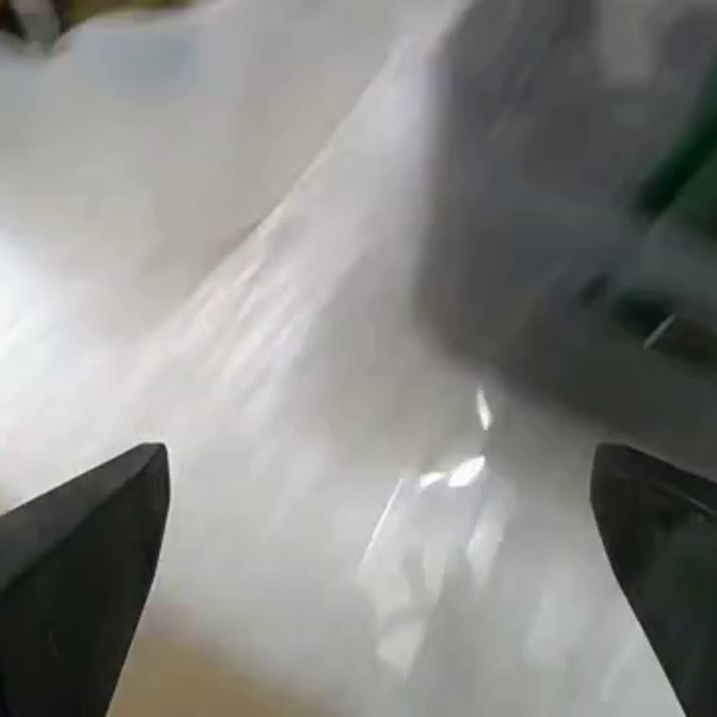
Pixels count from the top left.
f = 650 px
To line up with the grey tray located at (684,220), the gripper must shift right.
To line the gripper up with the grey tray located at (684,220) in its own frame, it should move 2.4 in to the right and 1.5 in up.
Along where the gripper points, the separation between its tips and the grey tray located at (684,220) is 1.3 in.
